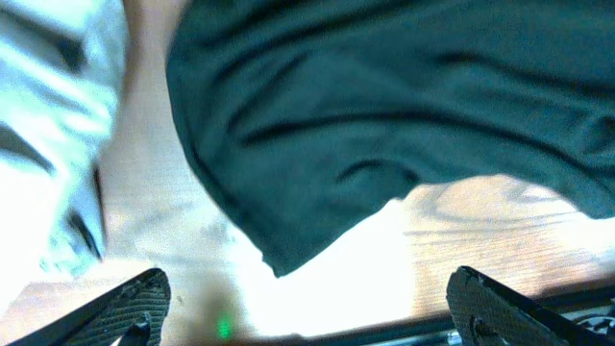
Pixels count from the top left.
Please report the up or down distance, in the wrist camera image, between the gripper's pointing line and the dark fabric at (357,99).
up by 1.5 centimeters

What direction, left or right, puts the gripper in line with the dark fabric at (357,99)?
right

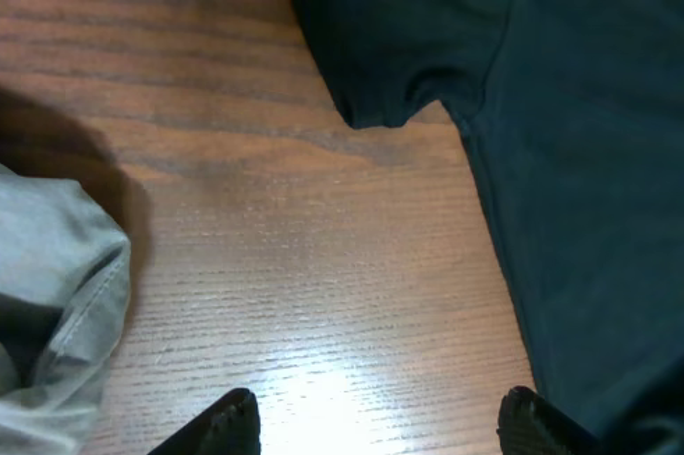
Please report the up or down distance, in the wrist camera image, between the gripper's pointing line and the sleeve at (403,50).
up by 6.4 centimeters

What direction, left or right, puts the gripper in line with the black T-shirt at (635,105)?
right

